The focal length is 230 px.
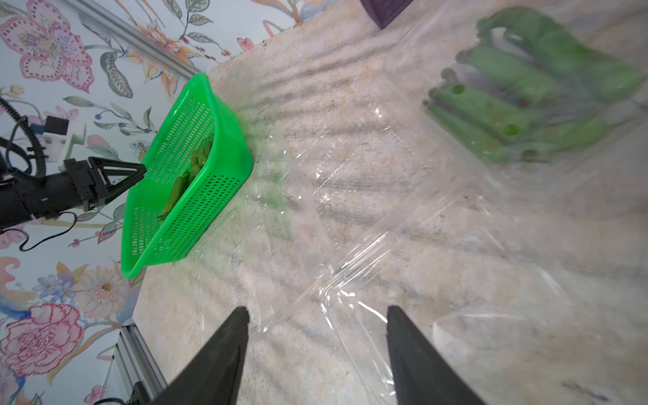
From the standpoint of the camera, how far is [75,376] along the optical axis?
1.939ft

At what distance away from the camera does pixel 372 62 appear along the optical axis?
31.5cm

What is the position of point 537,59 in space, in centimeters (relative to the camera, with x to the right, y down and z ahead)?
(17.1, -9.7, 17.5)

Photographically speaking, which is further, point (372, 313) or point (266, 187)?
point (266, 187)

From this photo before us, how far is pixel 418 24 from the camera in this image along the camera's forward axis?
28.5 centimetres

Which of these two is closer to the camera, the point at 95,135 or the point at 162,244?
the point at 162,244

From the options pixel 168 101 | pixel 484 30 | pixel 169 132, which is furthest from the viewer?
pixel 168 101

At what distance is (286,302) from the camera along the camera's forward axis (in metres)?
0.31

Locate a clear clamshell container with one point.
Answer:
(413, 80)

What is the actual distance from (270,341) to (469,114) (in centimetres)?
33.6

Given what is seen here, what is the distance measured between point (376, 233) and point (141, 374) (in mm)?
611

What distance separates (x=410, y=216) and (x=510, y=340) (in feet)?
0.38

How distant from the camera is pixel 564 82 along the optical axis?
0.16m

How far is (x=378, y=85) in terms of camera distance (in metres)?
0.30

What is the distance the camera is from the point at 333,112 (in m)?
0.34

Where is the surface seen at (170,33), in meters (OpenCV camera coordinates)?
(-0.375, -0.386, 0.585)

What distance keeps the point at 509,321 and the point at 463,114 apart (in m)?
0.16

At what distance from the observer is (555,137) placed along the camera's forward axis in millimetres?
164
